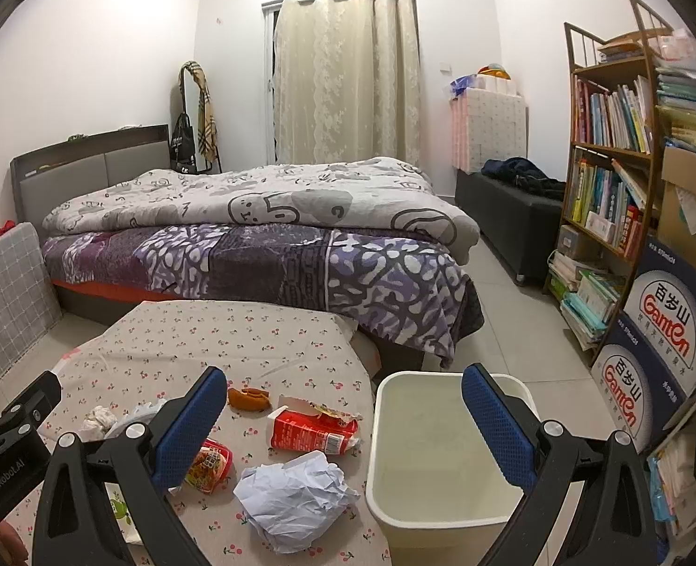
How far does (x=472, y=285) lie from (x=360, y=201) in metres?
0.31

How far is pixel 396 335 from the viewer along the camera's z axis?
524 millimetres

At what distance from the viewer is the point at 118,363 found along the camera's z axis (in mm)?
368

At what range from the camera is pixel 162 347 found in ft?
1.35

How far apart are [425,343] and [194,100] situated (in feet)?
9.45

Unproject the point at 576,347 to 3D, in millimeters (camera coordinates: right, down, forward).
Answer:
(809, 220, 765)

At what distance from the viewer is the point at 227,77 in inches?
83.86

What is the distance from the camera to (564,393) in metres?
0.60

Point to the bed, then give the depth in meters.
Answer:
[257,241], 0.604 meters

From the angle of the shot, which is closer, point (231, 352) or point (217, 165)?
point (231, 352)

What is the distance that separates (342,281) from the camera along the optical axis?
54.5cm

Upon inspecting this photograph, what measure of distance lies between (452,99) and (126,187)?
2.48 metres

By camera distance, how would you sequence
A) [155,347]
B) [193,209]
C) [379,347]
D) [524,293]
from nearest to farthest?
[155,347]
[379,347]
[193,209]
[524,293]

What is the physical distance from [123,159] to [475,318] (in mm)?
2329

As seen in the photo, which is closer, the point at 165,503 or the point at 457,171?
the point at 165,503

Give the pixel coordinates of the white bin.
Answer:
(444, 517)

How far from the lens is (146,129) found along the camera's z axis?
166.8cm

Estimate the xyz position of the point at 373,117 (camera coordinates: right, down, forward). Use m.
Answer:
(0.226, -1.430, 2.194)

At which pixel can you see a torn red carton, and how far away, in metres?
[314, 430], 0.264 metres

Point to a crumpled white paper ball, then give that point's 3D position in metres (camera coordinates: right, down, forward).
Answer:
[295, 498], at (-0.042, 0.171, 0.181)

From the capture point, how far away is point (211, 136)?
7.584ft
